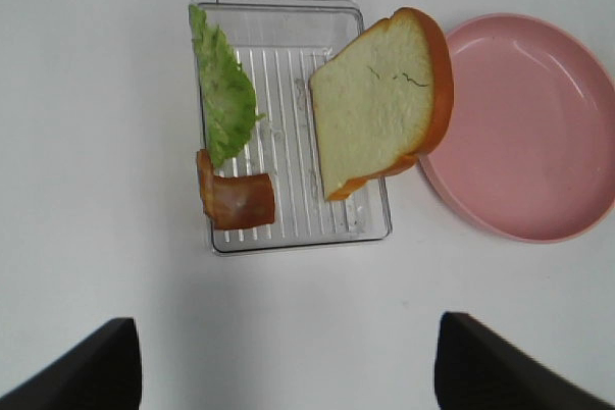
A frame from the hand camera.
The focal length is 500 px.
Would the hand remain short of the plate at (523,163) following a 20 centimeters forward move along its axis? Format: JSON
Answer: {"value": true}
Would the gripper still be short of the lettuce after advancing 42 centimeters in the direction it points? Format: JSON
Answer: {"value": false}
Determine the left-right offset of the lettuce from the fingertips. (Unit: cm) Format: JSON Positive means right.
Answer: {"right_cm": -4.1}
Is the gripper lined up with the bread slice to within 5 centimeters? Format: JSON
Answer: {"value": false}
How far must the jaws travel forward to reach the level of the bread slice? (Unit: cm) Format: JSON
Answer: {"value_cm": 24.3}
